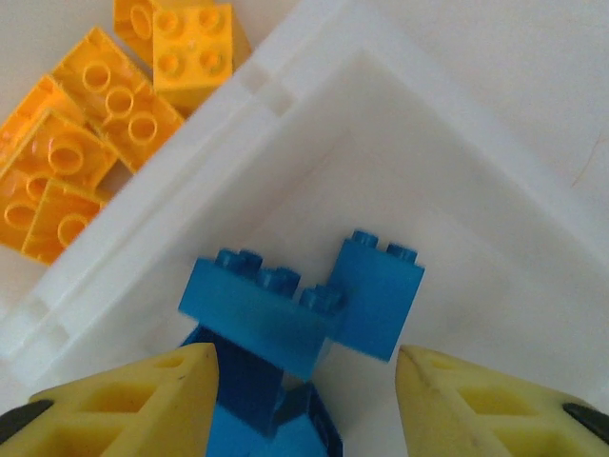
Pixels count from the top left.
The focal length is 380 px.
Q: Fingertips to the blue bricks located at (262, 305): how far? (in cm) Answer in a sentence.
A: The gap from the gripper tips to the blue bricks located at (262, 305) is around 2.8 cm.
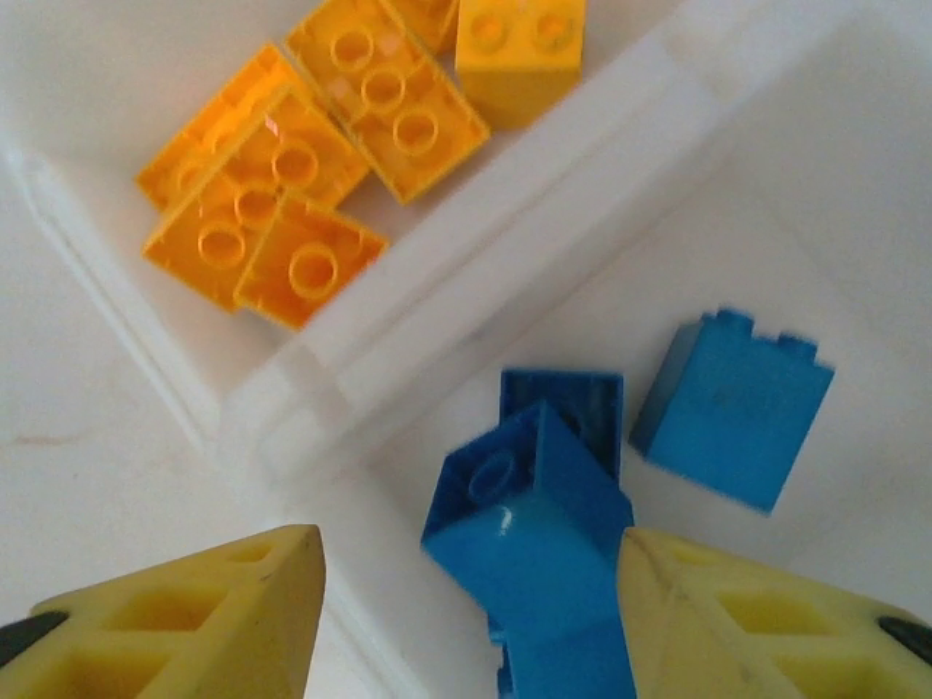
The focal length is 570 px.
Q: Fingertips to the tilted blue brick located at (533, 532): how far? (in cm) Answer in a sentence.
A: The gap from the gripper tips to the tilted blue brick located at (533, 532) is around 3.0 cm.
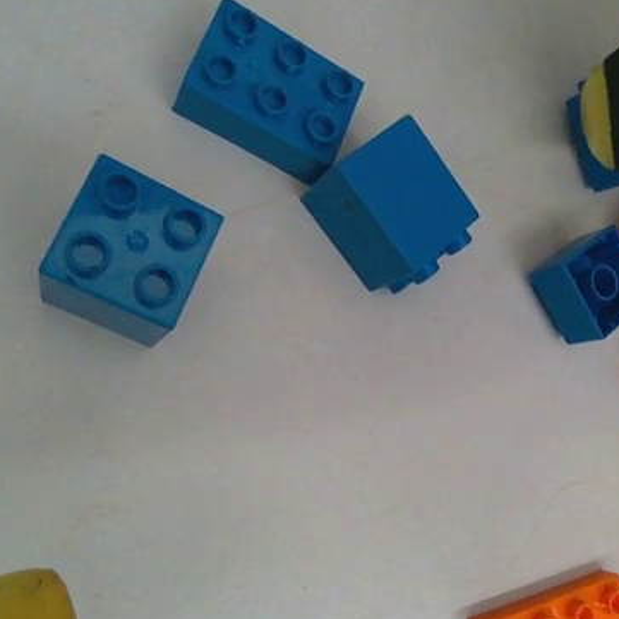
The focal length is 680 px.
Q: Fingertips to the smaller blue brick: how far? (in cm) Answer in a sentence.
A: The gap from the gripper tips to the smaller blue brick is around 17.3 cm.
